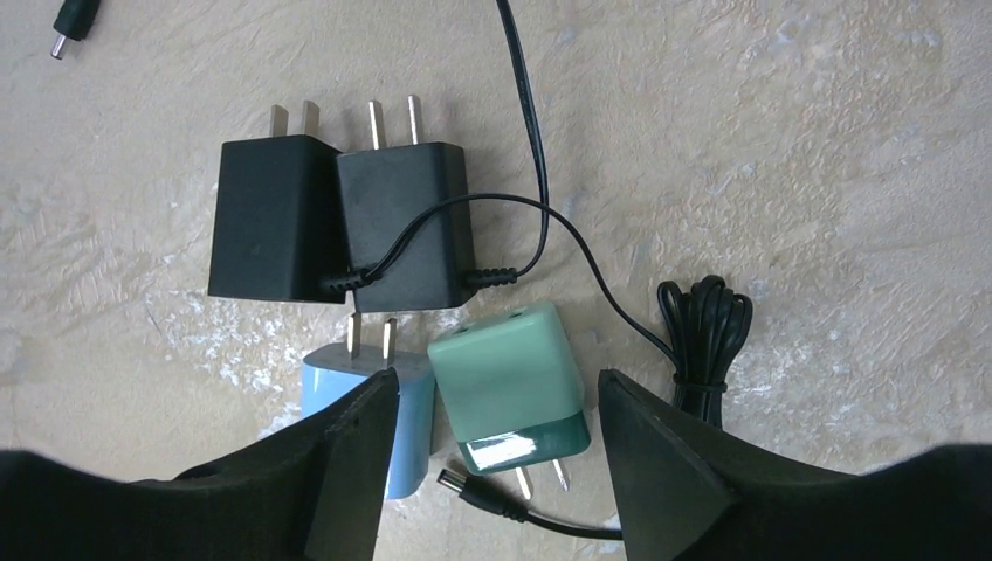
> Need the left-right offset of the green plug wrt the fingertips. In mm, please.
3 millimetres right
